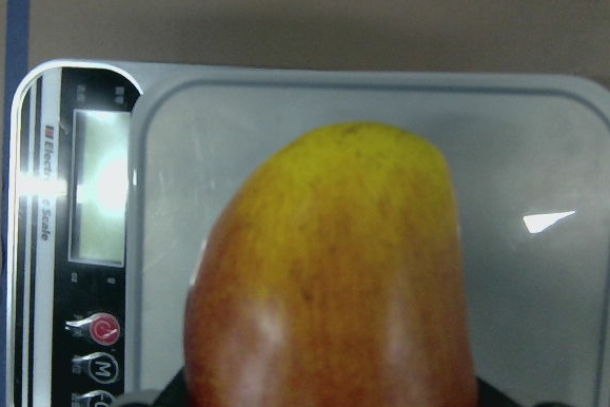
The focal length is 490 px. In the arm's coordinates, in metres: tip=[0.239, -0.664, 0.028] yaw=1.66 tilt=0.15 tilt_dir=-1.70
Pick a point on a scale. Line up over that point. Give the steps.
Scale: at (131, 153)
Going straight down, the gripper lands at: (318, 319)
Error right in the image: about -0.060 m
Error up in the image: about 0.065 m
Image right, in the arm's axes = (cos(yaw), sin(yaw)) = (cos(1.66), sin(1.66)) = (-0.089, 0.996)
Image up, in the arm's axes = (-sin(yaw), cos(yaw)) = (-0.996, -0.089)
Move = error right * image right + error up * image up = -0.060 * (-0.089, 0.996) + 0.065 * (-0.996, -0.089) = (-0.059, -0.066) m
New position = tip + move = (0.239, -0.664) + (-0.059, -0.066) = (0.180, -0.730) m
Distance to move = sqrt((-0.059)^2 + (-0.066)^2) = 0.089 m
Lined up already (within 0.02 m)? 0.089 >= 0.02, so no
